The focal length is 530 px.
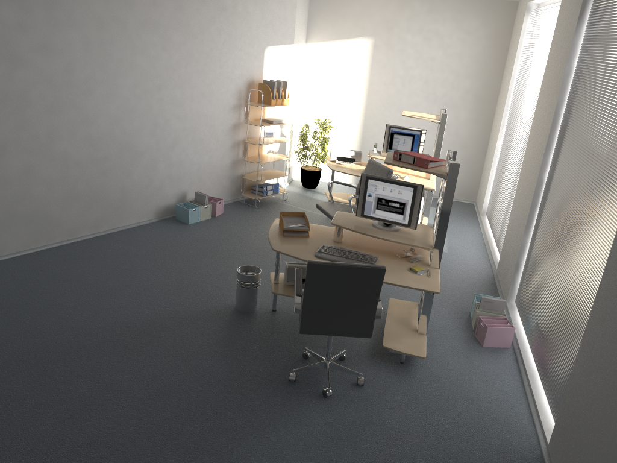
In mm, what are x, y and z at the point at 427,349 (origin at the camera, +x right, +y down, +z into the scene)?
(978, 973, 4393)

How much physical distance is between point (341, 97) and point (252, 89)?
200 cm

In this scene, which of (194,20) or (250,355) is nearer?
(250,355)

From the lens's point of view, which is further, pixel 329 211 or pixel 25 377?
pixel 329 211

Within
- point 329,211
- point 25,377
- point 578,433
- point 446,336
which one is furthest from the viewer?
point 329,211

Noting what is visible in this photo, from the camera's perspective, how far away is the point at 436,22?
25.7ft

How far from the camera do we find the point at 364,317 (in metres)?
3.50

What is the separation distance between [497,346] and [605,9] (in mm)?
2726

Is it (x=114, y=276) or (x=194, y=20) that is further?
(x=194, y=20)

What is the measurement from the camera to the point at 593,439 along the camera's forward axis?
2.74 metres

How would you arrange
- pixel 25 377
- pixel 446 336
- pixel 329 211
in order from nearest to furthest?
pixel 25 377, pixel 446 336, pixel 329 211

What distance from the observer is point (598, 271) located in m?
3.22

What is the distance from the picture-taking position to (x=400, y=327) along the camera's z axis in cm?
442

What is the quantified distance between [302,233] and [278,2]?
4.03 meters

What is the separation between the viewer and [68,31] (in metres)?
5.08

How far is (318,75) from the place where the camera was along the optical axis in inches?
332

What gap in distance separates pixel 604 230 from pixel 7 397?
3.87 meters

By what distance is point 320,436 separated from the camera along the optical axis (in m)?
3.35

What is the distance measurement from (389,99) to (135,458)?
6.63 metres

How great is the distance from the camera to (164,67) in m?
6.02

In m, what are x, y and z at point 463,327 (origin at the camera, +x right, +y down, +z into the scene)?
(1.39, 0.86, 4.79)

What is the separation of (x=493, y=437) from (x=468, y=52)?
6.03 metres

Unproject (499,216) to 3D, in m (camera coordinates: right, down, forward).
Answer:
(2.39, -0.19, 6.69)
